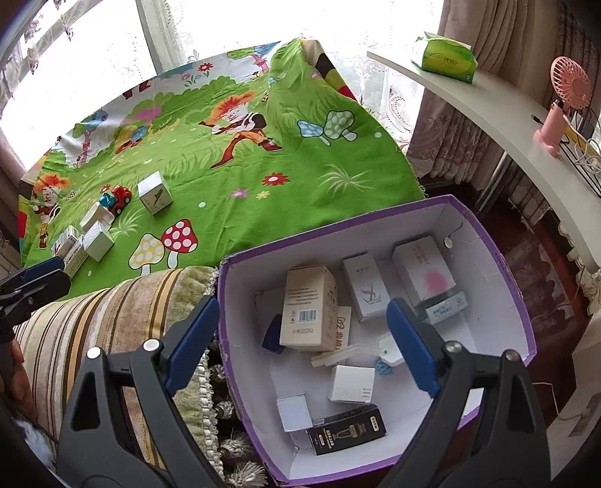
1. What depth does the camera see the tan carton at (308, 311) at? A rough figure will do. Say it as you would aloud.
twenty-five centimetres
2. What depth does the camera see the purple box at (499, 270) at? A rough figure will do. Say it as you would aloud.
twenty centimetres
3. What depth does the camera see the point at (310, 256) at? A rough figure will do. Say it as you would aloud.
twenty-eight centimetres
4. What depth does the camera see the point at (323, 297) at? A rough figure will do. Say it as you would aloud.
twenty-five centimetres
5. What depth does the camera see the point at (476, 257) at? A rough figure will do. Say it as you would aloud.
twenty-four centimetres
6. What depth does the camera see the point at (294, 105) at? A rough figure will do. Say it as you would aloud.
thirty-seven centimetres
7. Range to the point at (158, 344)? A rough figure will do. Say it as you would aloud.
seven centimetres
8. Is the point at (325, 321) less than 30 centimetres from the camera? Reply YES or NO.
YES
